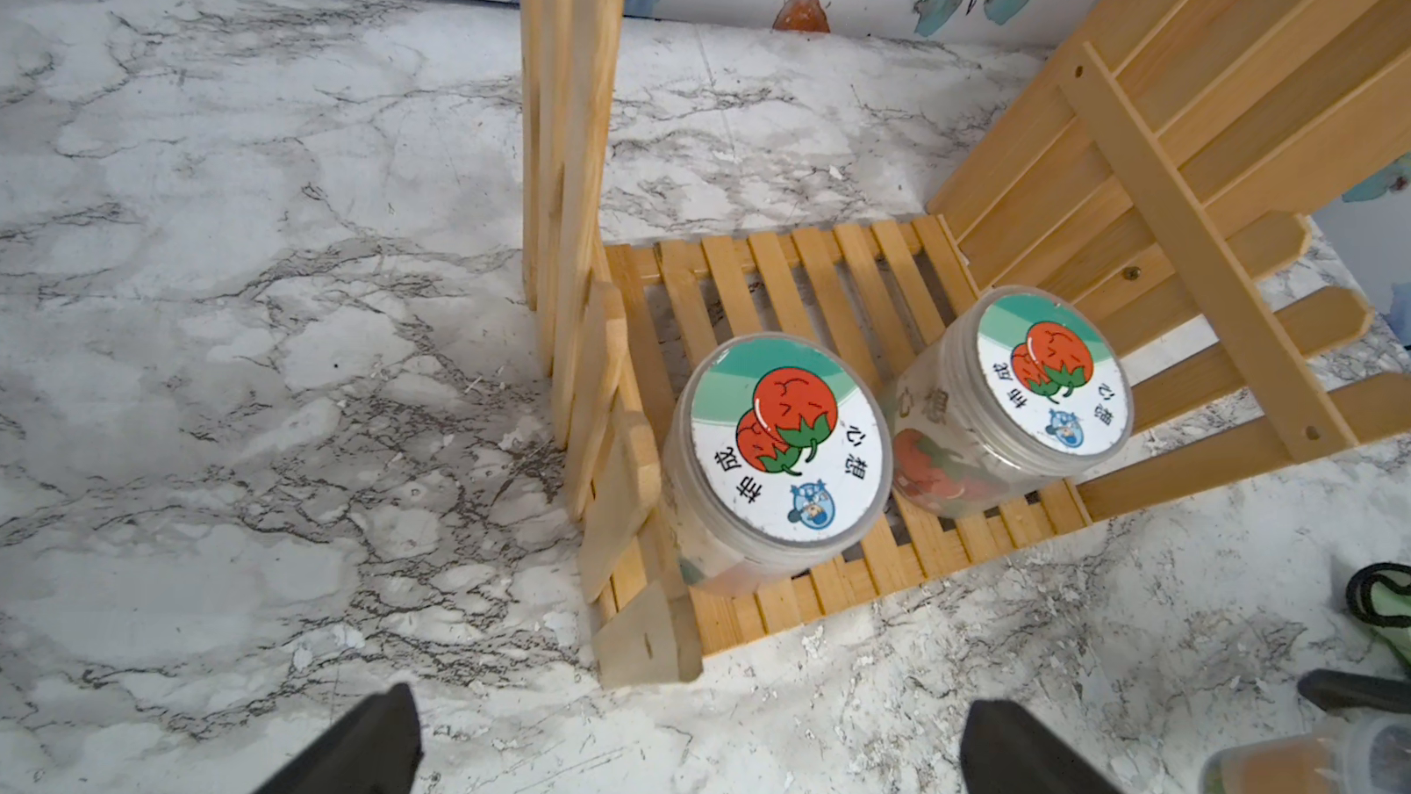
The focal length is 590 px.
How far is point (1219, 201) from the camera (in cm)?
26.7
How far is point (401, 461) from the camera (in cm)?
28.1
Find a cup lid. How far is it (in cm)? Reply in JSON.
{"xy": [788, 426], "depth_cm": 21.6}
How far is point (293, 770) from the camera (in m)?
0.08
